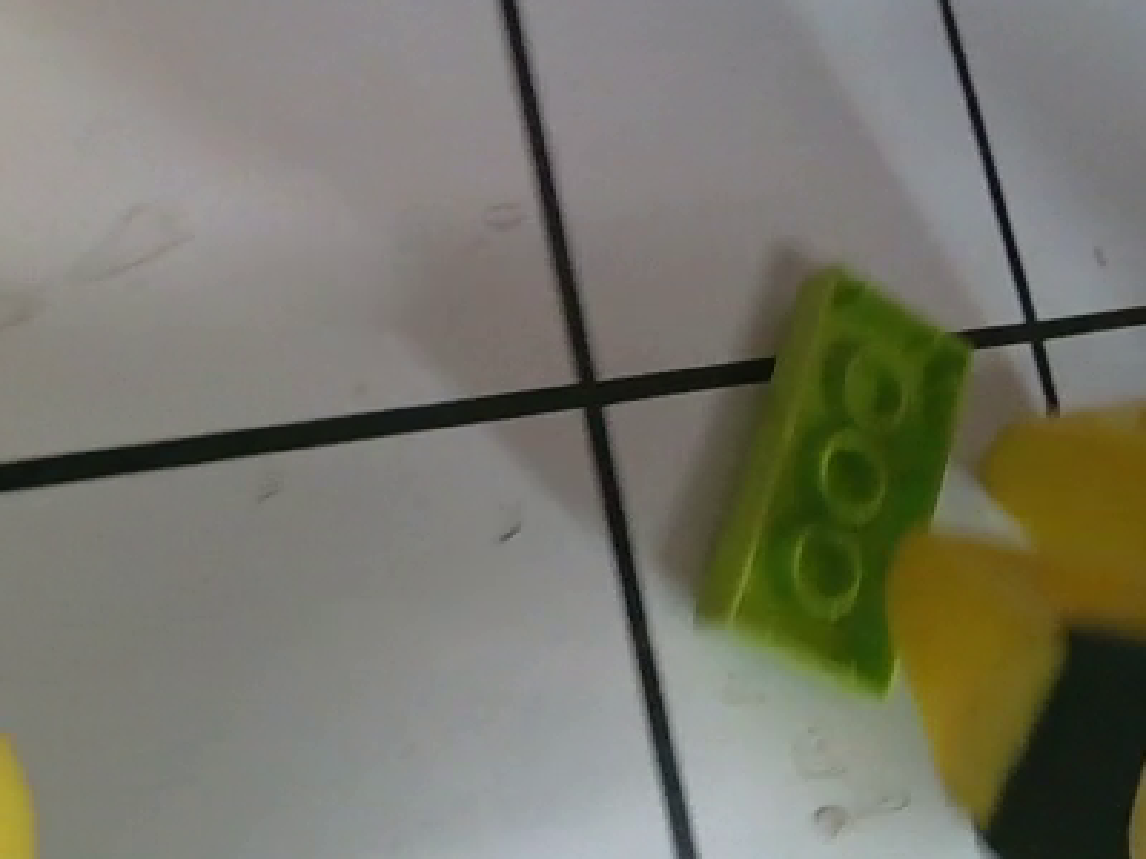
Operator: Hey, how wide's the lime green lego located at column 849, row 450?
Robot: That'd be about 3.2cm.
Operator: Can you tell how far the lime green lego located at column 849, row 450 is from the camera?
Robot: Depth: 18.3cm.
